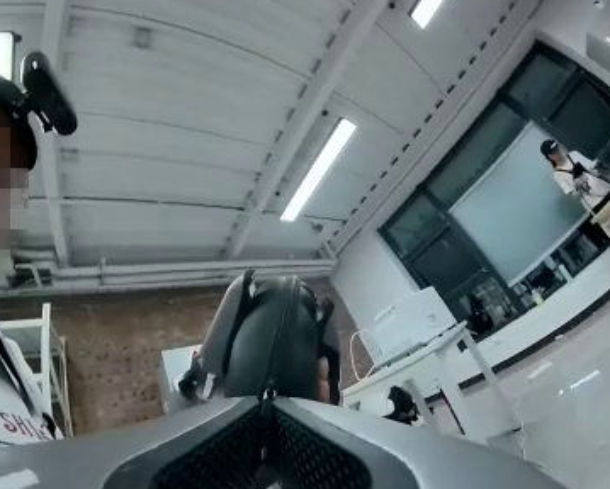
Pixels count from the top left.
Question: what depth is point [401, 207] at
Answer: Around 3.76 m

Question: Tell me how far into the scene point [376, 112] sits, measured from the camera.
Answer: Around 2.66 m

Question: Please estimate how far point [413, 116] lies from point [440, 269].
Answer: Around 1.95 m

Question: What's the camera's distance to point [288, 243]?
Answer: Around 3.79 m

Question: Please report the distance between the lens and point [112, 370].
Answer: Around 1.80 m

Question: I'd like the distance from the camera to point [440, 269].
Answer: Around 3.29 m

